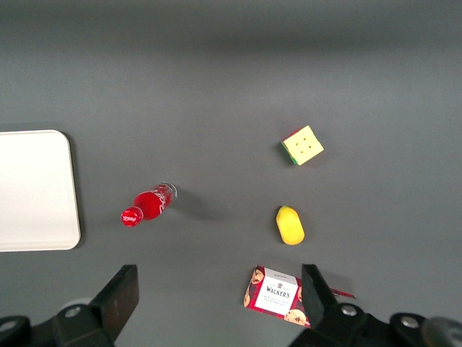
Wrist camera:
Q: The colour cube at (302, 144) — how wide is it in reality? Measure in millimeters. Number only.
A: 60
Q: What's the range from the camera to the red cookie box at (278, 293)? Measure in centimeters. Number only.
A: 58.7
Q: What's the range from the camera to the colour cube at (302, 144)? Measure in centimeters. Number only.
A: 53.1
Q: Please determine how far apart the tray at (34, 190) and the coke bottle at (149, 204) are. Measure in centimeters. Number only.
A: 33.4
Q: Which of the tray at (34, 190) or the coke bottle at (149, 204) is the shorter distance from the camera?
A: coke bottle
